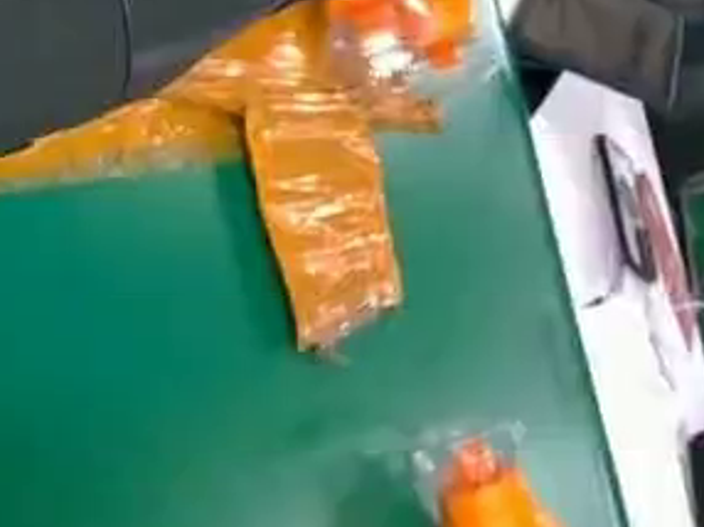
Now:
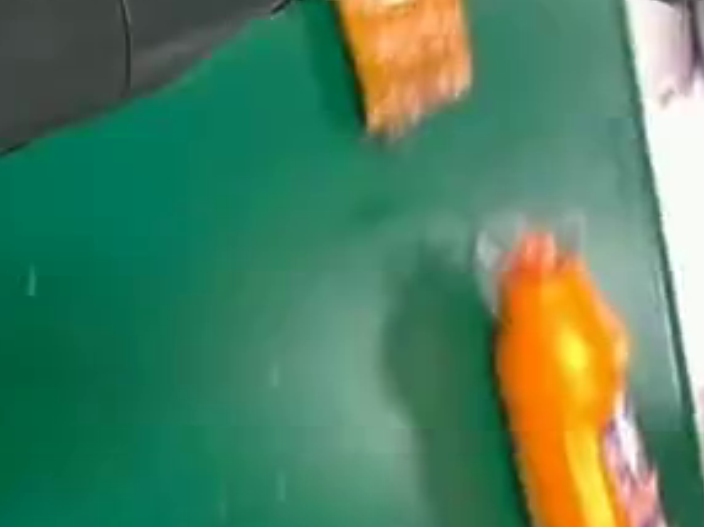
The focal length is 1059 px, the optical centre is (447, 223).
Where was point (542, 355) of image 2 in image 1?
out of view
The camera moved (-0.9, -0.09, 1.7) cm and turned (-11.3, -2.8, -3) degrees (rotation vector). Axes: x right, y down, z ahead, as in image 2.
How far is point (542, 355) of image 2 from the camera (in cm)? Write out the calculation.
Match in image 1: out of view, so can't triangulate
Depth by eye: about 57.0 cm
